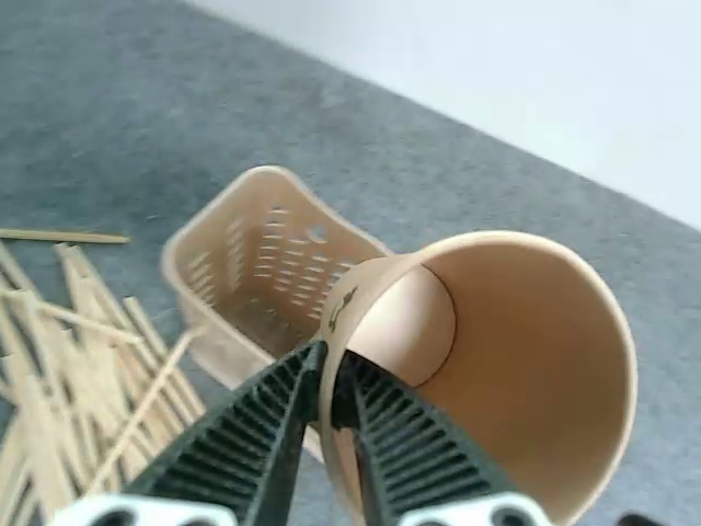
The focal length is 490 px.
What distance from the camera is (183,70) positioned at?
430 millimetres

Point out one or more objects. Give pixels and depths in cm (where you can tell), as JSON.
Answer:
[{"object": "paper cup", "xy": [516, 351]}, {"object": "basket", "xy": [237, 258], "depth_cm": 29.4}]

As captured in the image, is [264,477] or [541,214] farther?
[541,214]

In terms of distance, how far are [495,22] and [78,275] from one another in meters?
0.363

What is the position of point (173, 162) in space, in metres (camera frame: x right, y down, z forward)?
(-0.151, -0.080, 0.394)

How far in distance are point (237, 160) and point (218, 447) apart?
351mm

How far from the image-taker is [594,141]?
468 millimetres

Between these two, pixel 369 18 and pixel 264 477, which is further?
pixel 369 18

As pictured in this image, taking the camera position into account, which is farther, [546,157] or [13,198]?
[546,157]

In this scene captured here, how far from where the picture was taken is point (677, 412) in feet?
1.410

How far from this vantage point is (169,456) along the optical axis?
0.085m

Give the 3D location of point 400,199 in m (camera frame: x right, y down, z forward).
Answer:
(0.033, -0.057, 0.438)

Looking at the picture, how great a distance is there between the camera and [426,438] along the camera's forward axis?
0.092m

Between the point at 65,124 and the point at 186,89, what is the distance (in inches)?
3.88

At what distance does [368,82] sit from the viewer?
48.0 cm

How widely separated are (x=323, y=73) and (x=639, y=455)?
432mm

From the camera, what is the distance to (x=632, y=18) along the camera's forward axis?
35.8 cm

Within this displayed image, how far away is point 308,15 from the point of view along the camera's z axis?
0.435 metres
